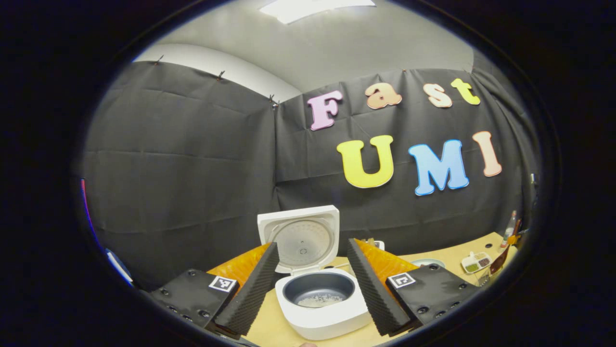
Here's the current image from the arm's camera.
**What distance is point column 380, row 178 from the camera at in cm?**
81.0 cm

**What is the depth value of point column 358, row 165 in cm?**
88.7 cm

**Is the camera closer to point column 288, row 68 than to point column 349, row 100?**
no

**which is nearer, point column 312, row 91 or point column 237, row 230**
point column 237, row 230

